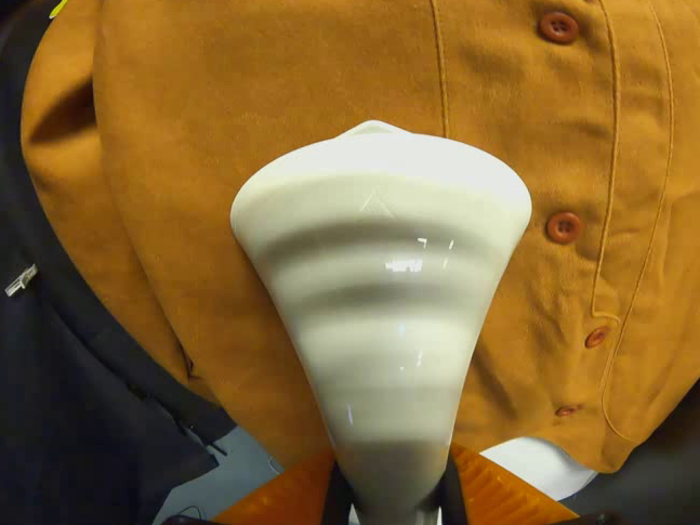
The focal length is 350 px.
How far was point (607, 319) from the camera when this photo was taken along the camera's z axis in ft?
0.49

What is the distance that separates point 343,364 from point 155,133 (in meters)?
0.12

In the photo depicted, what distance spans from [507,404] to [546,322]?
0.07m

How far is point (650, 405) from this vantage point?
184mm

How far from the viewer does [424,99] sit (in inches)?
4.25

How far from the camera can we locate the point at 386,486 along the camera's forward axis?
0.320 ft

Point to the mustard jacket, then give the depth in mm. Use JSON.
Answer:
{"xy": [345, 63], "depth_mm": 101}

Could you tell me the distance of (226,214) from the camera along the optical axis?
129mm

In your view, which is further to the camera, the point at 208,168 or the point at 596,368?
the point at 596,368

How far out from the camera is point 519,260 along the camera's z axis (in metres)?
0.14

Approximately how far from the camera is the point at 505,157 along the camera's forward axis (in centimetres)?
11.7

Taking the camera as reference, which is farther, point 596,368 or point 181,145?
point 596,368

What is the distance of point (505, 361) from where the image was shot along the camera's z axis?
168 mm

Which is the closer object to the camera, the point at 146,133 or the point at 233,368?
the point at 146,133

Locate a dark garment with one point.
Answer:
[21,386]

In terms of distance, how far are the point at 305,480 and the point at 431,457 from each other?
0.05 meters

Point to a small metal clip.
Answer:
(22, 279)

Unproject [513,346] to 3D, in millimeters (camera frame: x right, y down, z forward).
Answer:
(83, 49, 163)

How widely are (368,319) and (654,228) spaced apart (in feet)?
0.46

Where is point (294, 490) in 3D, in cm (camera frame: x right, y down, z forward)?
(-2.2, 8.6, 9.4)
